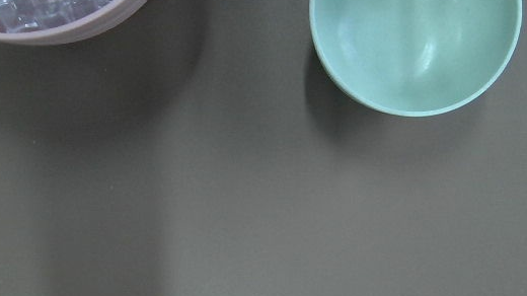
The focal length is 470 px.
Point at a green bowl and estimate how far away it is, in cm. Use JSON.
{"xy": [415, 29], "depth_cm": 35.1}
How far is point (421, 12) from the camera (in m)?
0.350
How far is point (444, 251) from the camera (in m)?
0.362
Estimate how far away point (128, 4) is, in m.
0.273
